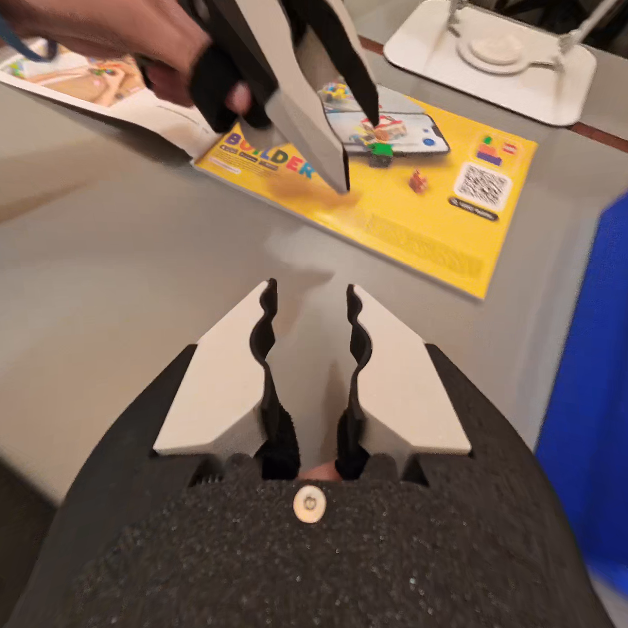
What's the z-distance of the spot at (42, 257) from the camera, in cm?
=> The spot at (42, 257) is at a depth of 21.0 cm.
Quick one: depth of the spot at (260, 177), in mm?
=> The camera is separated from the spot at (260, 177) by 244 mm.
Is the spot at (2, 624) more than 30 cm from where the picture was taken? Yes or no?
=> no
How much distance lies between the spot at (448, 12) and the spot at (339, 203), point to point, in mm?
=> distance from the spot at (448, 12) to the spot at (339, 203) is roughly 350 mm
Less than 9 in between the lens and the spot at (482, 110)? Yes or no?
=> no
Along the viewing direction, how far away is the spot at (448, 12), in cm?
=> Relative to the camera, the spot at (448, 12) sits at a depth of 35.6 cm.
